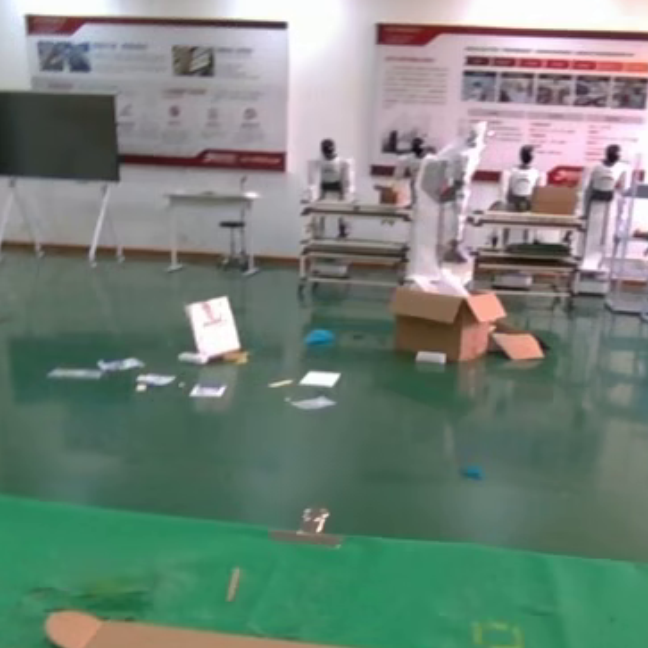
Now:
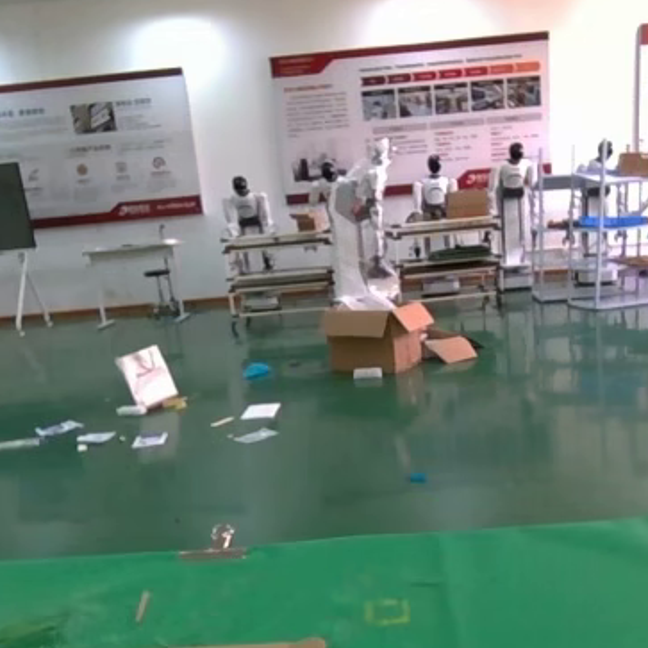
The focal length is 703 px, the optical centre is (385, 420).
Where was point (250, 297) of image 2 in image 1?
[321, 262]
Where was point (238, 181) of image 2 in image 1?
[326, 144]
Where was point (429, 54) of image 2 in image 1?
[539, 41]
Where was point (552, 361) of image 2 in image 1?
[614, 373]
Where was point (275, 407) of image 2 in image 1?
[335, 377]
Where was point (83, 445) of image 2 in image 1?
[142, 385]
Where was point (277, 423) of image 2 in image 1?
[335, 394]
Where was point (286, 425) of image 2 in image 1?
[343, 397]
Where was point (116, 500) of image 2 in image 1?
[168, 446]
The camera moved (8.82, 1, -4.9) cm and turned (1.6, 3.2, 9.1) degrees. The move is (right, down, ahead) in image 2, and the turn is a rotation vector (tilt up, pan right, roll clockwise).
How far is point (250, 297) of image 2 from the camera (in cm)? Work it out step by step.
Same point in image 1: (321, 262)
Lens distortion: small
Corrected for the turn = (321, 262) rotated by (-1.6, -3.2, -9.1) degrees = (259, 297)
Shift in x = 259 − 250 = 9 px, too small to triangulate
Estimated depth ≈ 689.4 cm
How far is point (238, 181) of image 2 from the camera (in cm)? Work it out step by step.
Same point in image 1: (326, 144)
Lens distortion: small
Corrected for the turn = (326, 144) rotated by (-1.6, -3.2, -9.1) degrees = (246, 180)
Shift in x = 246 − 238 = 8 px, too small to triangulate
Estimated depth ≈ 683.0 cm
